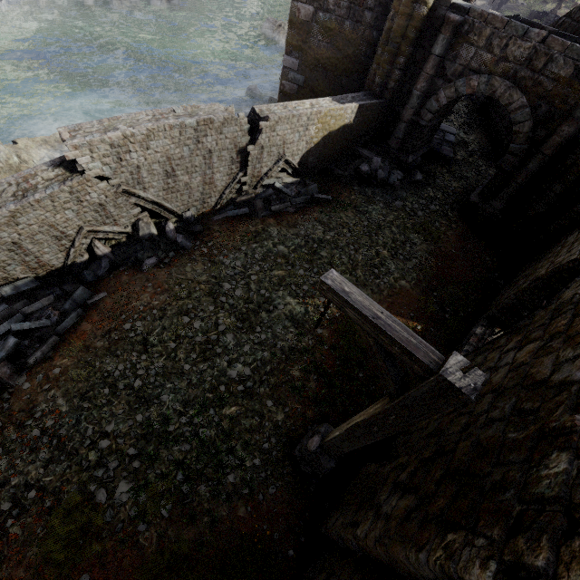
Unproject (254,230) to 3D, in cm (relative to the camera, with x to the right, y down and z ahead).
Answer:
(-114, -189, 924)

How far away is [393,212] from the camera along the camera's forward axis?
1070 centimetres

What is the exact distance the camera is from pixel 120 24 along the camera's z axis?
74.8ft

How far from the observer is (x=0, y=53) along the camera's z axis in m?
18.5

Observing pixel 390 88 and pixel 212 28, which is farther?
pixel 212 28

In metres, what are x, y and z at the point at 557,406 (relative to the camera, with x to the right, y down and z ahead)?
(2.73, 1.19, 2.96)

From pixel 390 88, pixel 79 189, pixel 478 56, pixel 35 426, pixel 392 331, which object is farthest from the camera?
pixel 390 88

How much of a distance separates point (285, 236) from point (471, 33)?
8.05 m

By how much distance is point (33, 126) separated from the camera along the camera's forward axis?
52.0ft

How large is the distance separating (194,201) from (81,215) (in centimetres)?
299

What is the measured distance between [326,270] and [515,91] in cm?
761

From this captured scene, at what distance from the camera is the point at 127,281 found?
7.83 metres

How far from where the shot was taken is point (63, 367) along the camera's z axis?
6391mm

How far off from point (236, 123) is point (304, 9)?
6.74 m

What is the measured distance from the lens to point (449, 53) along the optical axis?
9.10 meters

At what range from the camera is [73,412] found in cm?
590

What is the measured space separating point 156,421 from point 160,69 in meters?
24.9

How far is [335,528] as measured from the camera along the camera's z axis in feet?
14.3

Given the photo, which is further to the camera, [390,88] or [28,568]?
[390,88]

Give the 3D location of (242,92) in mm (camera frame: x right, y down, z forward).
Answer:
(-3202, -13265, 19516)

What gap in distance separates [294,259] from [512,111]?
7978mm

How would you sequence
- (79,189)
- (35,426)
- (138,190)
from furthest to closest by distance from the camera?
(138,190), (79,189), (35,426)

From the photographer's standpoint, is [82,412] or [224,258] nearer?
[82,412]
